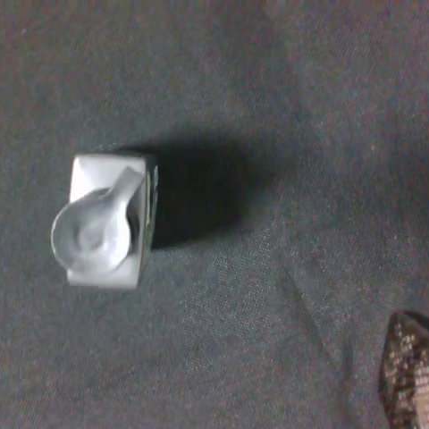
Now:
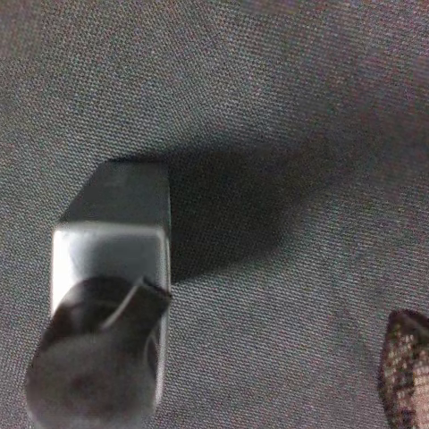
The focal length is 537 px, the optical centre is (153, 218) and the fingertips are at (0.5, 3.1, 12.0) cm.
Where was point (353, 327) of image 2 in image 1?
[295, 291]
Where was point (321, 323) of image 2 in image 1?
[270, 287]
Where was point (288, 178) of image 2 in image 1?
[245, 168]
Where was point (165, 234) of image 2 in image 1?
[146, 165]
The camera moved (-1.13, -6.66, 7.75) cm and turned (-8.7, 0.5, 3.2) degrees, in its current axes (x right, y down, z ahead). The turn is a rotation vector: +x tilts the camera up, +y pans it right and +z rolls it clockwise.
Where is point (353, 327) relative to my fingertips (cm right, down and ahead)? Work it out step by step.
In image 1: (295, 291)
Lens distortion: small
With the camera's turn undone = (295, 291) rotated by (8.7, -0.5, -3.2) degrees = (290, 201)
Disparity in y = 201 − 327 = -126 px
Pixels from centre = 201 − 218 = -17 px
Depth = (focal length × move down − pixels from centre × move ahead) / disparity = (537 × (-6.66) − (-17) × 7.75) / (-126) = (-3576.42 − (-131.75)) / (-126) = -3444.67 / (-126) = 27.3 cm
Right of the camera = (x − centre x) × depth / focal length = (353 − 153) × 27.3 / 537 = 10.2 cm
Down from the camera = (y − centre y) × depth / focal length = (327 − 218) × 27.3 / 537 = 5.5 cm
Offset = (right, down, depth) − fingertips = (10.2, 5.5, 27.3) − (0.5, 3.1, 12.0) = (9.7, 2.4, 15.3) cm
Between the fingers? no
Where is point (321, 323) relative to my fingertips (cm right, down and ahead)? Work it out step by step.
In image 1: (270, 287)
Lens distortion: small
With the camera's turn undone = (270, 287) rotated by (8.7, -0.5, -3.2) degrees = (266, 199)
Disparity in y = 199 − 323 = -124 px
Pixels from centre = 199 − 218 = -19 px
Depth = (focal length × move down − pixels from centre × move ahead) / disparity = (537 × (-6.66) − (-19) × 7.75) / (-124) = (-3576.42 − (-147.25)) / (-124) = -3429.17 / (-124) = 27.7 cm
Right of the camera = (x − centre x) × depth / focal length = (321 − 153) × 27.7 / 537 = 8.7 cm
Down from the camera = (y − centre y) × depth / focal length = (323 − 218) × 27.7 / 537 = 5.4 cm
Offset = (right, down, depth) − fingertips = (8.7, 5.4, 27.7) − (0.5, 3.1, 12.0) = (8.2, 2.3, 15.7) cm
Between the fingers? no
